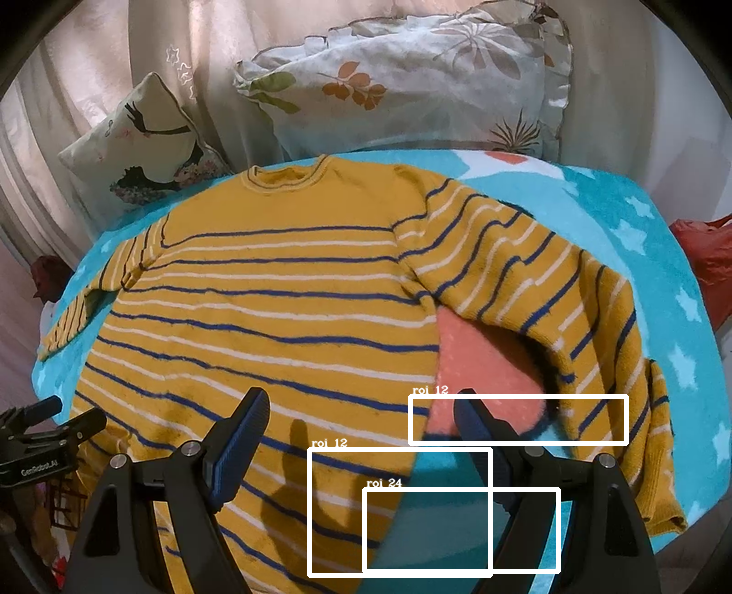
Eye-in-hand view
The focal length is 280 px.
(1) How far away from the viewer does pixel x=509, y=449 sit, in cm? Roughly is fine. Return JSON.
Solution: {"result_cm": 7}
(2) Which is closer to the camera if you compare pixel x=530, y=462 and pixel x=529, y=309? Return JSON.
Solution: {"result": "pixel x=530, y=462"}
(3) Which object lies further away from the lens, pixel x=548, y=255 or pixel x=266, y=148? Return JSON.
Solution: {"result": "pixel x=266, y=148"}
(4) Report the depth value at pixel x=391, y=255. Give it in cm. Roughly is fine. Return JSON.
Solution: {"result_cm": 24}
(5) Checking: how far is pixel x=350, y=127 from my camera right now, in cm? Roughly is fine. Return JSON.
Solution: {"result_cm": 35}
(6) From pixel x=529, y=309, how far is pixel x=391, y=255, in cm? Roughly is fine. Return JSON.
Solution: {"result_cm": 13}
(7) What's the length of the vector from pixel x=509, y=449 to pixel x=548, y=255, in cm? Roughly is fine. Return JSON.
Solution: {"result_cm": 20}
